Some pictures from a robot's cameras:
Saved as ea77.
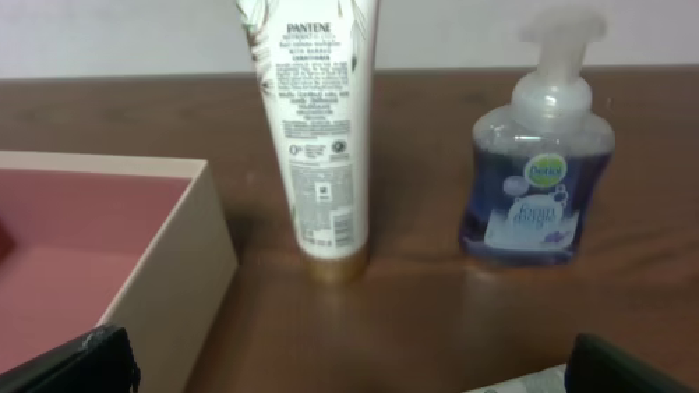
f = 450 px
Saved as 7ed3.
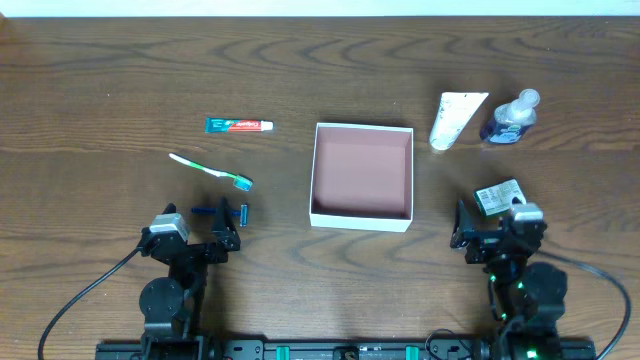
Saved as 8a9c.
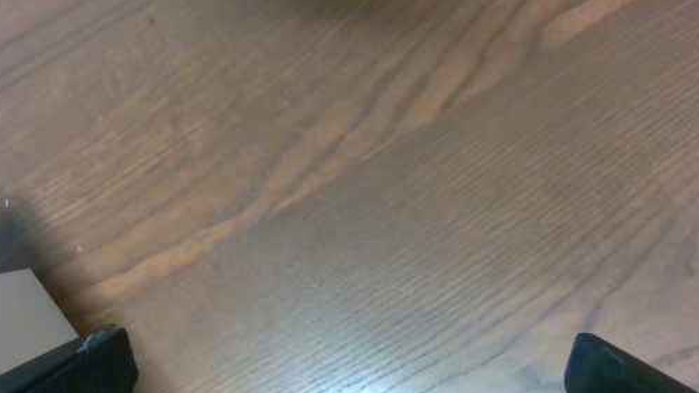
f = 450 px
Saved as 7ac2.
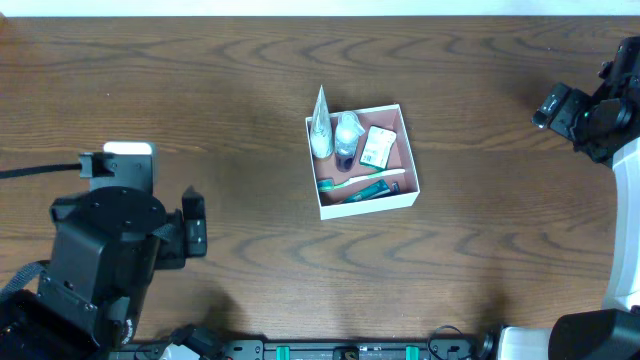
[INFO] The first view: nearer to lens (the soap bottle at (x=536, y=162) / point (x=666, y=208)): the soap bottle at (x=536, y=162)
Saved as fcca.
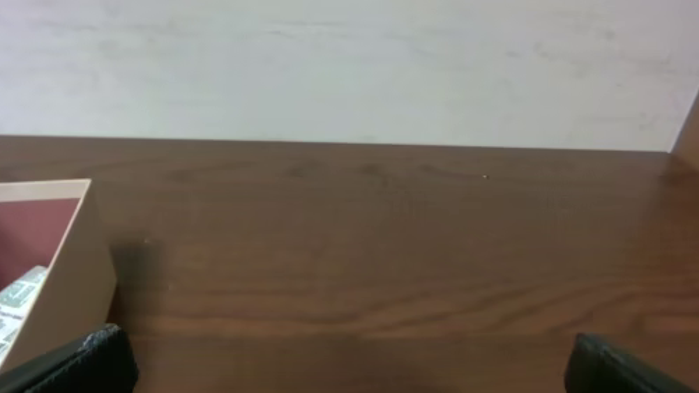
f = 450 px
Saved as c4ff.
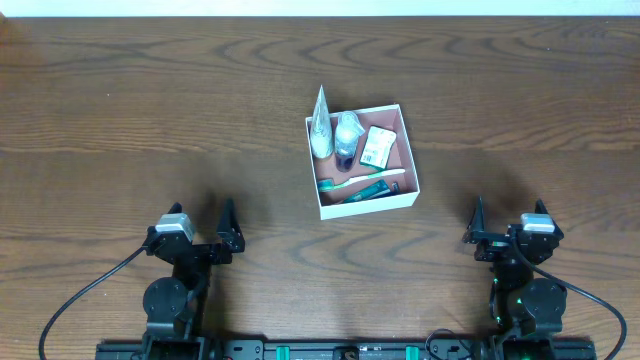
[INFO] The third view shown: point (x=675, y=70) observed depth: 12.1 inches
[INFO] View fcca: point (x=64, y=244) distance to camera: 9.8 inches
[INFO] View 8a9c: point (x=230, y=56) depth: 13.3 inches
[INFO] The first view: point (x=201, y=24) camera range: 21.9 inches
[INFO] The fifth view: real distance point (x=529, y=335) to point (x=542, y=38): 15.4 inches
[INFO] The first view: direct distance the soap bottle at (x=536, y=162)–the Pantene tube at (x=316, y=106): 5.1 inches
